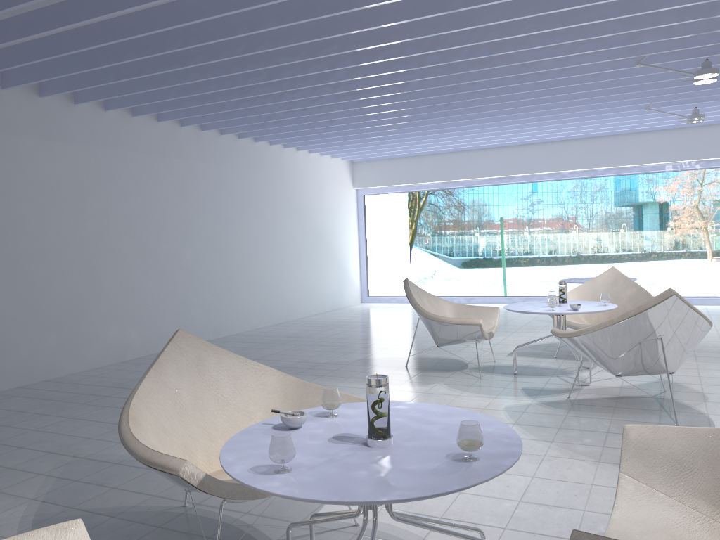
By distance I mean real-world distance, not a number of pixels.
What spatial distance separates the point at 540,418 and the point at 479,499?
1234mm

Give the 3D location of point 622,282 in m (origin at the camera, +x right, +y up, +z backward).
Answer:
(2.38, -0.11, -5.64)

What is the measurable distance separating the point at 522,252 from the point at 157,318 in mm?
7001

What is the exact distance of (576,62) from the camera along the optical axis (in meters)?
5.11

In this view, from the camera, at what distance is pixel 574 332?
12.3 ft

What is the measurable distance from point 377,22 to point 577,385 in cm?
283

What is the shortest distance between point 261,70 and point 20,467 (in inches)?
137

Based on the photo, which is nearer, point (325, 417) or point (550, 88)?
point (325, 417)

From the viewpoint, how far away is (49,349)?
17.9 ft

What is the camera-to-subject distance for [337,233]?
1024 centimetres

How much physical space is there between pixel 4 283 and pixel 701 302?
8.45 metres

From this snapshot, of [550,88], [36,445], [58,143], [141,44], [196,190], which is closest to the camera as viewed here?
[36,445]

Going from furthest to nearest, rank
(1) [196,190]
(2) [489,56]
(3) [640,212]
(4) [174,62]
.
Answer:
1. (3) [640,212]
2. (1) [196,190]
3. (2) [489,56]
4. (4) [174,62]

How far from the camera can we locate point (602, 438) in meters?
3.28

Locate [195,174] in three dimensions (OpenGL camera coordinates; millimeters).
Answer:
(-1895, 1108, -7196)

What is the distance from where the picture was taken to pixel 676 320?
11.5ft

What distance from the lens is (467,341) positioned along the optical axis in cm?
492

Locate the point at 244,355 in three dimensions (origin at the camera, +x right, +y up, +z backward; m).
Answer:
(-1.16, -0.85, -6.23)

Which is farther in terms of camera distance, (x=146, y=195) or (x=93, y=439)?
(x=146, y=195)

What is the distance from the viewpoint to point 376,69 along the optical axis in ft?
16.9

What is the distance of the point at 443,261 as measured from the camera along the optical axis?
12009 millimetres

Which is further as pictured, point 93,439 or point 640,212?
point 640,212

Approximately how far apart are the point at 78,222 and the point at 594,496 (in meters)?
4.97
